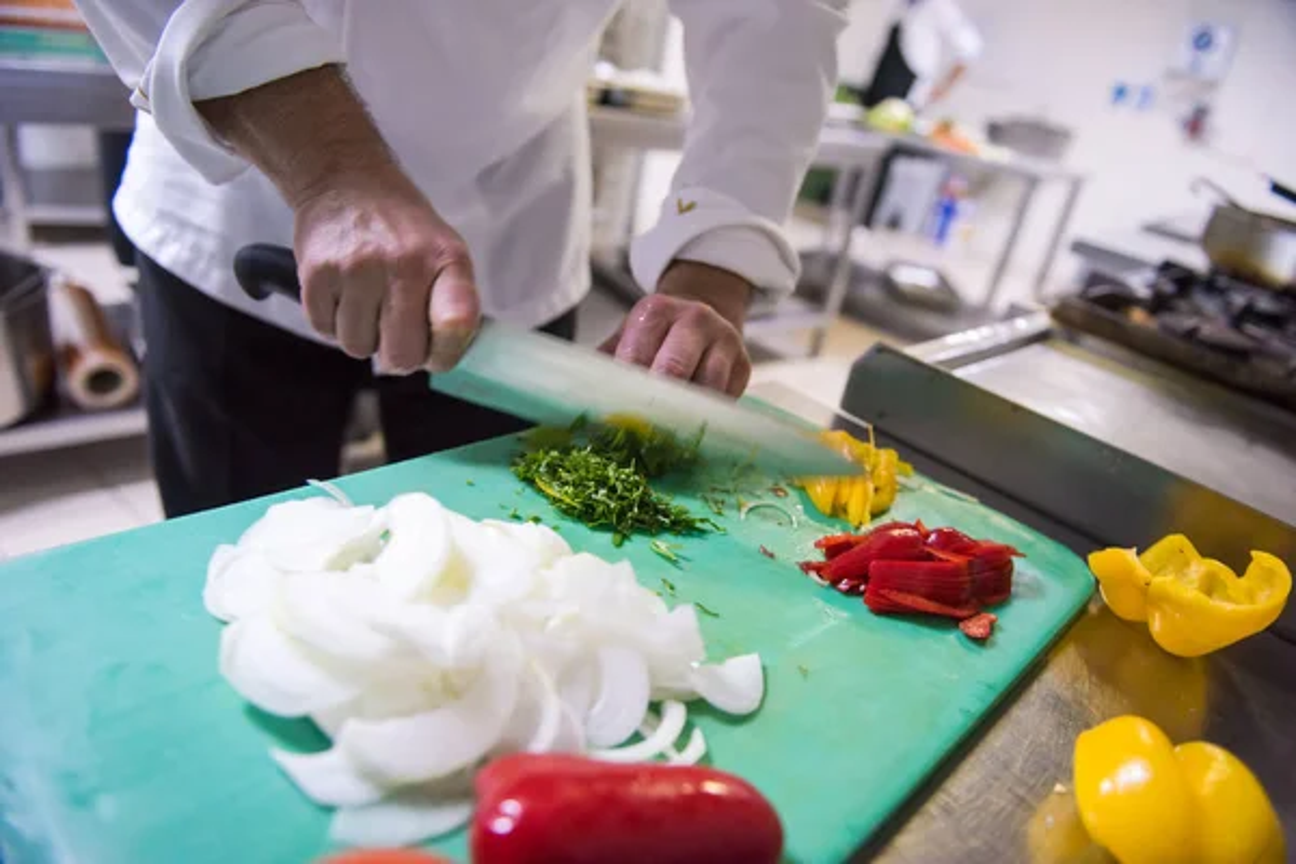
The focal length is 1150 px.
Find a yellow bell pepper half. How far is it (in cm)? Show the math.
Pixel: (1191, 595)
Opposite edges: (1098, 582), (1284, 605)
Span in the image = sqrt((1284 - 1098)^2 + (605 - 582)^2) = 187 px
Physical span ≈ 9.2 cm
Depth = focal length * physical span / span in the image = 1150 * 9.2 / 187 = 56.6 cm
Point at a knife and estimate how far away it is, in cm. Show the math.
Pixel: (588, 387)
Opposite edges: (234, 271), (856, 469)
Span in the image = sqrt((856 - 234)^2 + (469 - 271)^2) = 653 px
Physical span ≈ 33.2 cm
Depth = focal length * physical span / span in the image = 1150 * 33.2 / 653 = 58.5 cm
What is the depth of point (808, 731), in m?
0.480
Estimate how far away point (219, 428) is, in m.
0.672
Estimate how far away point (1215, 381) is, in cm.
85.0
